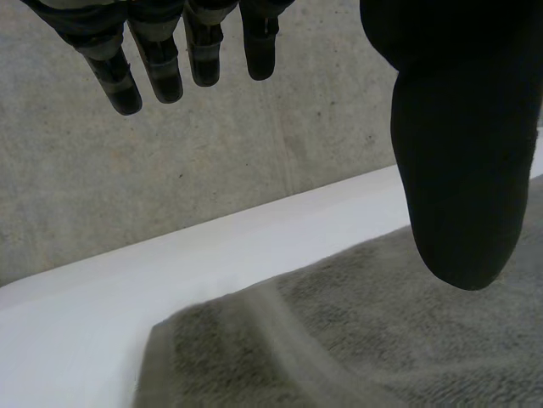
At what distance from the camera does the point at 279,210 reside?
622mm

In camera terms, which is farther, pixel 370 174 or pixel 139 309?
pixel 370 174

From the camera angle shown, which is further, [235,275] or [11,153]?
[11,153]

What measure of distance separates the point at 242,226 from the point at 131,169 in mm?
228

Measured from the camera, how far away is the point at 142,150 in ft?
1.97

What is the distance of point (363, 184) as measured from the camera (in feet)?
2.19

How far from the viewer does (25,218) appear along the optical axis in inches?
22.06

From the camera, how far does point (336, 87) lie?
2.301 feet

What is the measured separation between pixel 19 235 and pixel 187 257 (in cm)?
31.6

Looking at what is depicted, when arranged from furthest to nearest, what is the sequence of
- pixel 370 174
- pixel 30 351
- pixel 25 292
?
pixel 370 174 > pixel 25 292 > pixel 30 351

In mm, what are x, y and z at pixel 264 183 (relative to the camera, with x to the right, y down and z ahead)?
(-16, -48, 683)

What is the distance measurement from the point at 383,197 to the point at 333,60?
0.32m

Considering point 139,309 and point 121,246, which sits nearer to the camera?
point 139,309

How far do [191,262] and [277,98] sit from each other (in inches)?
14.84

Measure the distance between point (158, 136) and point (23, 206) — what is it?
25.2 centimetres

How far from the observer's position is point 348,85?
0.71 m

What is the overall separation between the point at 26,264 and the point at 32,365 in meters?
0.35

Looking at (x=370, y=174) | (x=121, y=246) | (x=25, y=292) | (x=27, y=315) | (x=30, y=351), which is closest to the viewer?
(x=30, y=351)

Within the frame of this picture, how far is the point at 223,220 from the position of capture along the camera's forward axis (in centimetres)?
64.3

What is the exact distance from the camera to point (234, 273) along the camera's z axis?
1.308 feet

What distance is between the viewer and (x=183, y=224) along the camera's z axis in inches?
25.41

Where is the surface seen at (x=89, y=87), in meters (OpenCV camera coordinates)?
(-0.310, -0.201, 0.560)

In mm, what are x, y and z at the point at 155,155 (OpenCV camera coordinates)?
(-214, -95, 610)
